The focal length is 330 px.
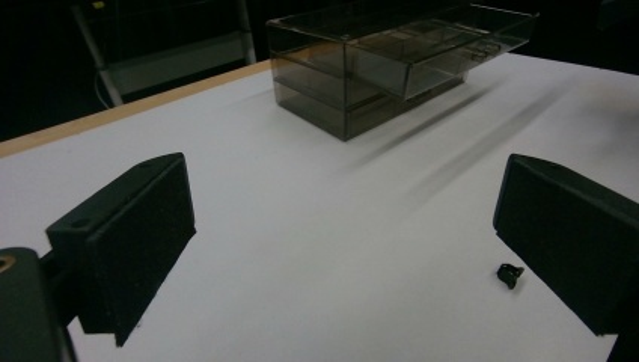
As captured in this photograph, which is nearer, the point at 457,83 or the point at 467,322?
the point at 467,322

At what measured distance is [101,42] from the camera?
155.6 centimetres

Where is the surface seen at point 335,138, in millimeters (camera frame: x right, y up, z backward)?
(19, 47, -360)

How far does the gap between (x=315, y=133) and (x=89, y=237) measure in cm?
32.2

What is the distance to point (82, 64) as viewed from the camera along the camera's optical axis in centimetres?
146.2

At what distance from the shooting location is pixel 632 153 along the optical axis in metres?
0.307

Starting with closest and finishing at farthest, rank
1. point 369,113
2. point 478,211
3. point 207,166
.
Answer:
point 478,211 < point 207,166 < point 369,113

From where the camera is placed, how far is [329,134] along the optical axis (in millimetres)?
367

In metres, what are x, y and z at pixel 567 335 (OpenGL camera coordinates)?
(0.137, -0.085, -0.178)

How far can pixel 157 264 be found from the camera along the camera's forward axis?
0.076 m

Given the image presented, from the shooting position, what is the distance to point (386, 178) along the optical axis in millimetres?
298

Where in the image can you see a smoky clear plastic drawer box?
(392, 62)

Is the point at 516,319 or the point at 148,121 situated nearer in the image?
the point at 516,319

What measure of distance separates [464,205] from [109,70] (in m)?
1.849

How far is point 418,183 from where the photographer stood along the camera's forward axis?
0.952 feet

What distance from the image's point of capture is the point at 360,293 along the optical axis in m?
0.205

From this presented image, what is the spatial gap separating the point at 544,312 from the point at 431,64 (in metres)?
0.195

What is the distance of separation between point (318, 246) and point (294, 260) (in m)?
0.021
